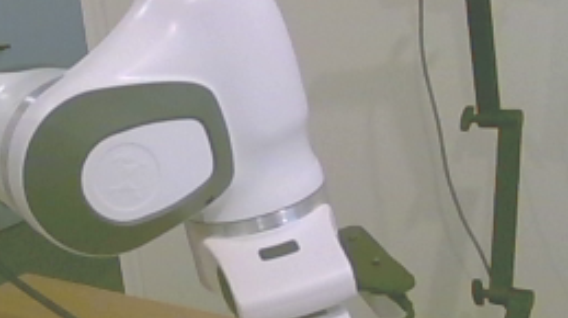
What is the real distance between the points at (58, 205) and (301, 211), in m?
0.138
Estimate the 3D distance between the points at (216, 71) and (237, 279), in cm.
11.0
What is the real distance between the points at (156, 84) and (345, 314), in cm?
15.3
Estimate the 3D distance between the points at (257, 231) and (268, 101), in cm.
7.1
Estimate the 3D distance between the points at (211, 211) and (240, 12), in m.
0.109
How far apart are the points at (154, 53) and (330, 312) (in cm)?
16.1
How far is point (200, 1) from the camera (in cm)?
44.4
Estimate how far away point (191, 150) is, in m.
0.431
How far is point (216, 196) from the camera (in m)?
0.451
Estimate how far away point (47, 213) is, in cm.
42.6
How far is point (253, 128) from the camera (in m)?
0.458
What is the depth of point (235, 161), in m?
0.457
